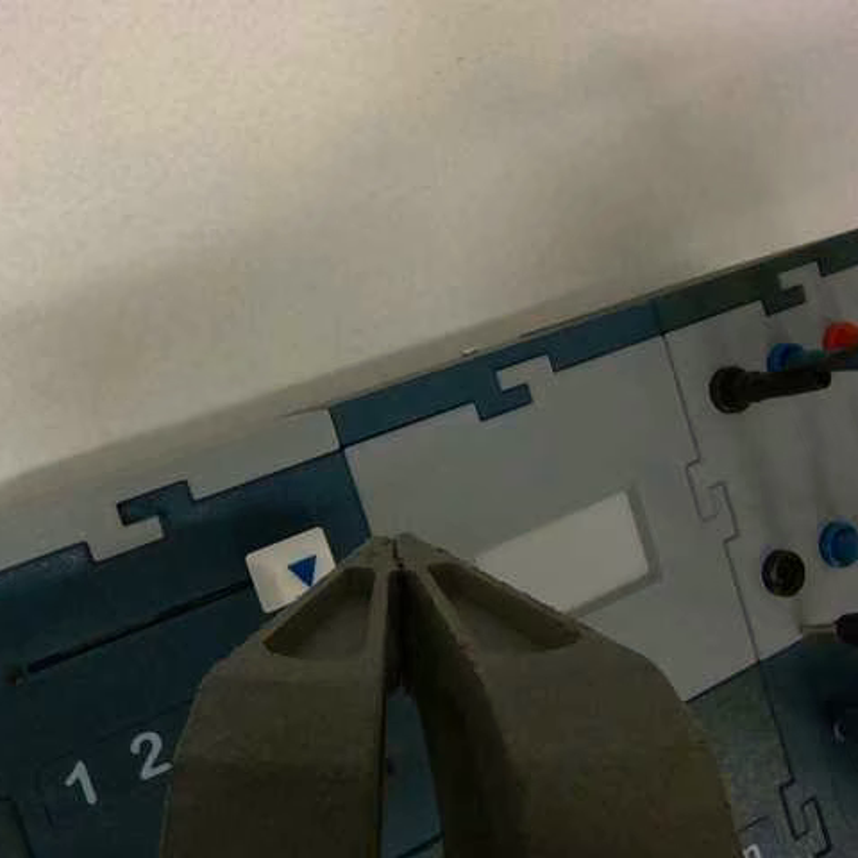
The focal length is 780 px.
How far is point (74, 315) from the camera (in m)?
0.251
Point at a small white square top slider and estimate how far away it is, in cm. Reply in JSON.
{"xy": [290, 563], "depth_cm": 17.0}
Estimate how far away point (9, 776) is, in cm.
16.2
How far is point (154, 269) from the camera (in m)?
0.259
